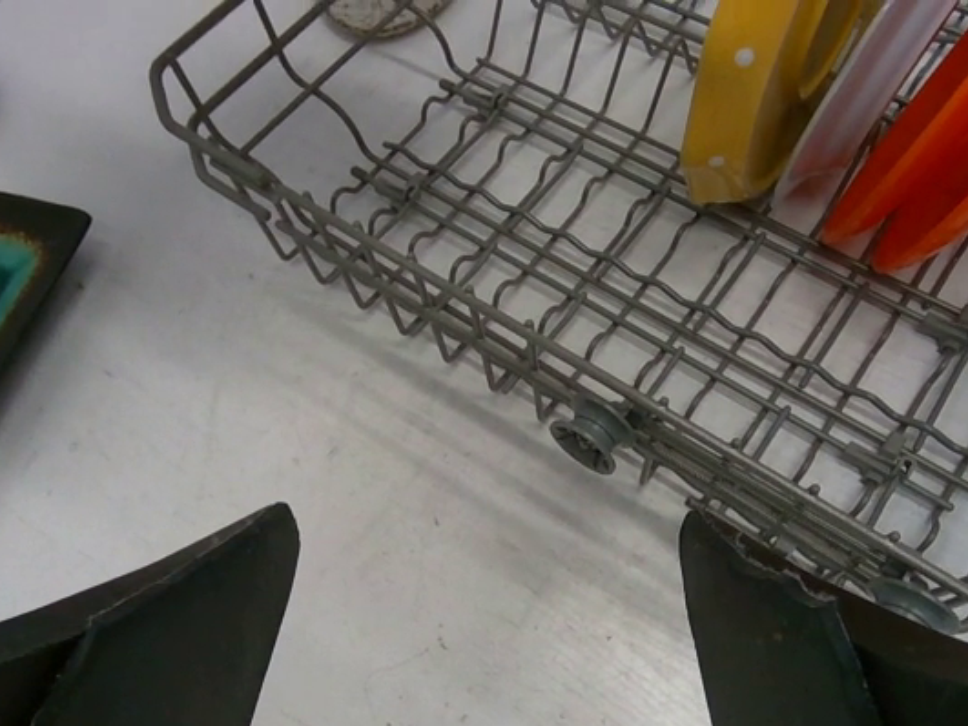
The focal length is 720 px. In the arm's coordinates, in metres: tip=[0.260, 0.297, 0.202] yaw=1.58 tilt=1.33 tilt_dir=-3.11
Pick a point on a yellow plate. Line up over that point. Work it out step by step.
Yellow plate: at (773, 53)
Going straight down, the gripper lands at: (545, 663)
Offset right in the image ≈ 0.098 m
Offset up in the image ≈ 0.195 m
Image right, in the arm's axes = (cos(yaw), sin(yaw)) = (cos(1.58), sin(1.58)) = (-0.009, 1.000)
Image up, in the arm's axes = (-sin(yaw), cos(yaw)) = (-1.000, -0.009)
Move = offset right * image right + offset up * image up = 0.098 * (-0.009, 1.000) + 0.195 * (-1.000, -0.009) = (-0.196, 0.096) m
Target = tip + move = (0.260, 0.297) + (-0.196, 0.096) = (0.064, 0.393) m
Length of the move = sqrt((-0.196)^2 + 0.096^2) = 0.218 m
Already lined up (within 0.02 m)? 0.218 >= 0.02, so no
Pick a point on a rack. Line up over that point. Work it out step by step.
Rack: at (837, 409)
Going straight down, the gripper lands at: (545, 663)
Offset right in the image ≈ 0.144 m
Offset up in the image ≈ 0.116 m
Image right, in the arm's axes = (cos(yaw), sin(yaw)) = (cos(1.58), sin(1.58)) = (-0.009, 1.000)
Image up, in the arm's axes = (-sin(yaw), cos(yaw)) = (-1.000, -0.009)
Move = offset right * image right + offset up * image up = 0.144 * (-0.009, 1.000) + 0.116 * (-1.000, -0.009) = (-0.117, 0.143) m
Target = tip + move = (0.260, 0.297) + (-0.117, 0.143) = (0.143, 0.440) m
Length of the move = sqrt((-0.117)^2 + 0.143^2) = 0.185 m
Already lined up (within 0.02 m)? 0.185 >= 0.02, so no
